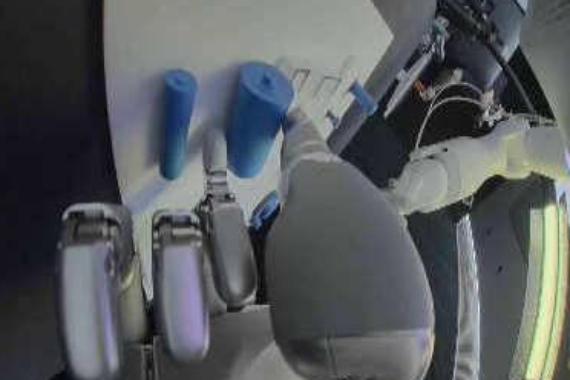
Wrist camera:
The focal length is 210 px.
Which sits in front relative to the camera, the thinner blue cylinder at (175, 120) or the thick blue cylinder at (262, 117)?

the thinner blue cylinder

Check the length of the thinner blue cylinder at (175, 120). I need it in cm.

4.9 cm

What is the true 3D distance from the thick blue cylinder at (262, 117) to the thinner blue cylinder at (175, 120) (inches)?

2.0 in

